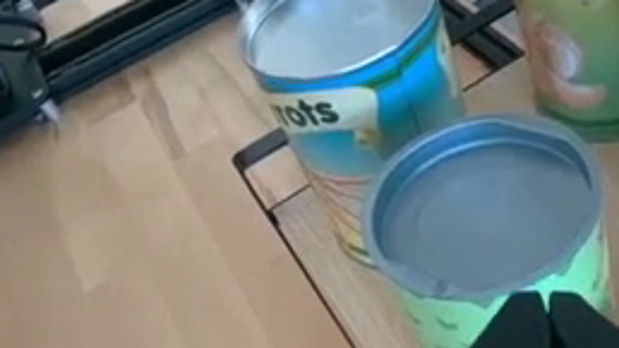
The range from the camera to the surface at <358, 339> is 28.9cm.
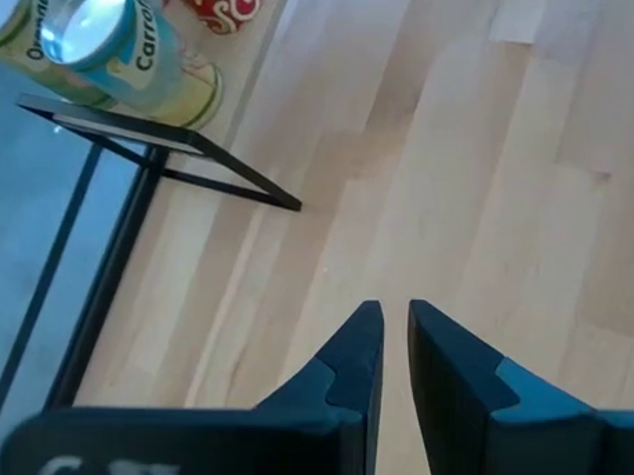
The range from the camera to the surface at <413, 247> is 42.0cm.
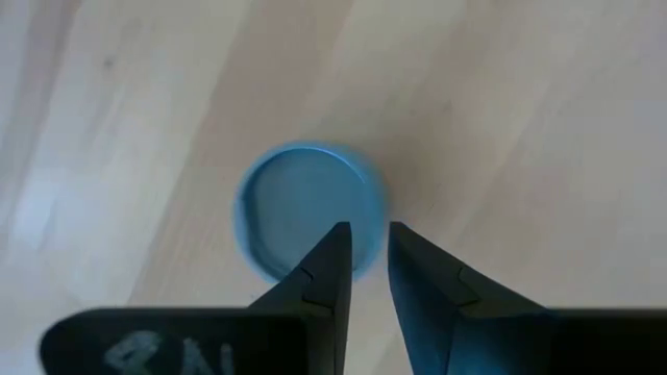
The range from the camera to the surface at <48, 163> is 20.5cm.
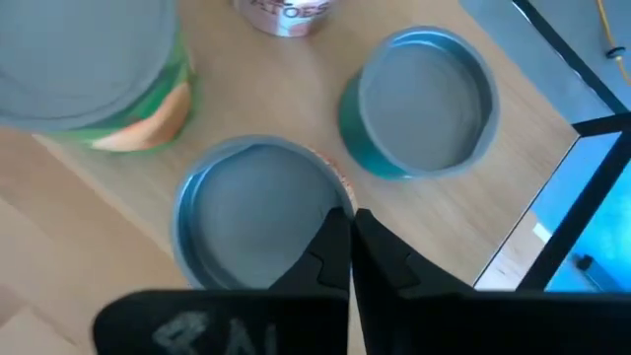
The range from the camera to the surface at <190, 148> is 14.4cm.
